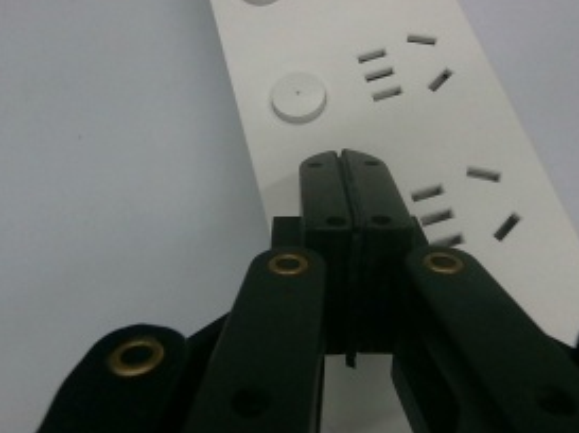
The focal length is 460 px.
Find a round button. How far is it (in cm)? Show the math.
Position in the image: (300, 96)
Edge pixels: (270, 97), (325, 97)
Apparent span = 325 - 270 = 55 px
Real span ≈ 1.5 cm
Distance = focal length * real span / apparent span = 460 * 1.5 / 55 = 12.5 cm
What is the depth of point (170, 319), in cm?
14.0
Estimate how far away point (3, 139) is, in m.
0.17
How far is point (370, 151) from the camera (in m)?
0.12
